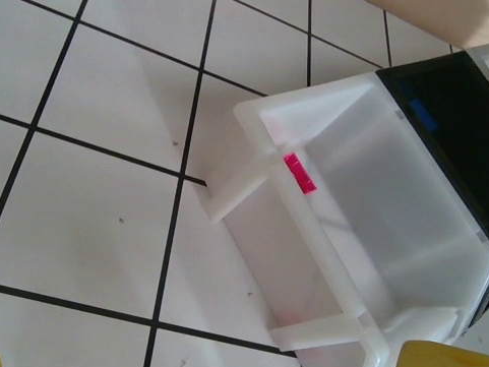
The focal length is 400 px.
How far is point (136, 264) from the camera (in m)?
0.239
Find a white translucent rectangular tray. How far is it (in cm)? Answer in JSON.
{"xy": [356, 232], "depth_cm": 30.4}
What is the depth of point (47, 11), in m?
0.287
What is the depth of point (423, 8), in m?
0.460
